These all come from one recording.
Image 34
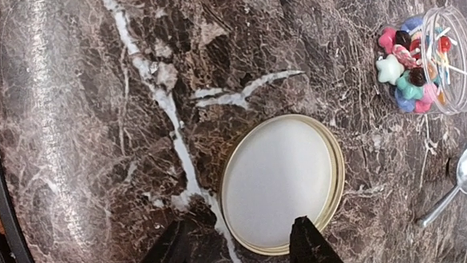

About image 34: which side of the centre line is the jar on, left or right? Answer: right
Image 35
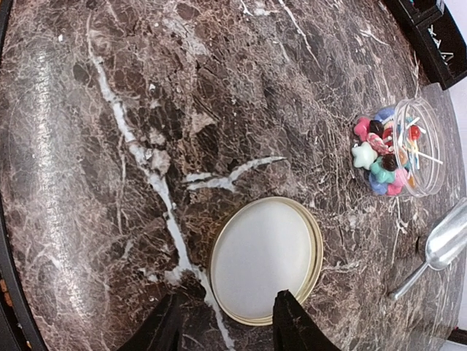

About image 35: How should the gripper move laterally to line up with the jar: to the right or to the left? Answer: right
